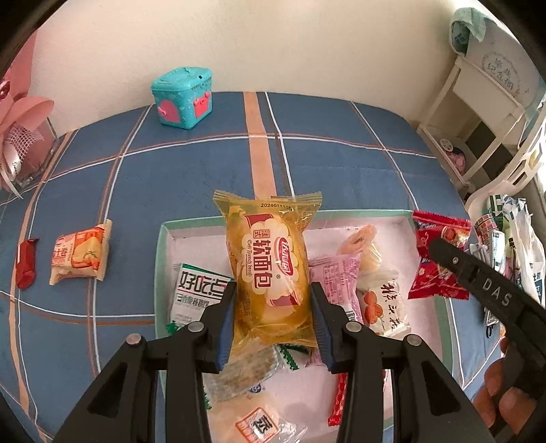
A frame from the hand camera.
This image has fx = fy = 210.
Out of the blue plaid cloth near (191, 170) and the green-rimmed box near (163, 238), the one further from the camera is the blue plaid cloth.
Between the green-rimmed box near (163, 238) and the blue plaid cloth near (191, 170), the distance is 10.5 cm.
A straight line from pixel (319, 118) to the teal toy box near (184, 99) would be 22.7 cm long.
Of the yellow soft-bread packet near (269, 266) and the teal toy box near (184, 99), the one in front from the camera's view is the yellow soft-bread packet.
